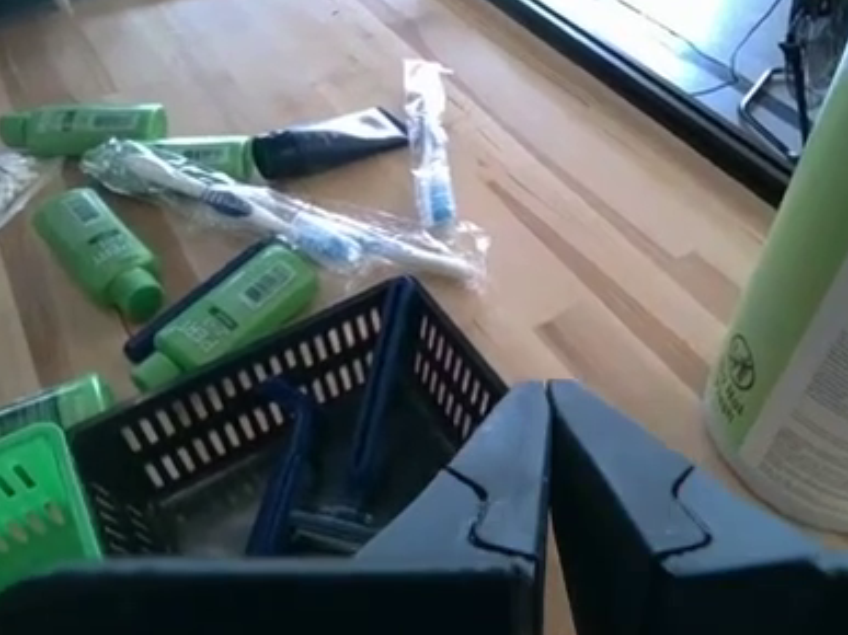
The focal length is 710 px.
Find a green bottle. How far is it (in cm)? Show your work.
Pixel: (106, 257)
Endpoints: (76, 282), (129, 230)
Size in the image = √((129 - 76)² + (282 - 230)²) = 74 px
Physical size ≈ 3.7 cm
Depth = focal length × physical size / size in the image = 710 × 3.7 / 74 = 35.5 cm
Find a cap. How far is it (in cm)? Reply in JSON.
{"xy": [134, 290], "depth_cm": 35.2}
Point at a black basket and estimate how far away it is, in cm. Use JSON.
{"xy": [174, 456], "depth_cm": 29.1}
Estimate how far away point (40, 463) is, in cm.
26.3
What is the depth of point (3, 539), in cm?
27.0
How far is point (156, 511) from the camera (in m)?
0.293
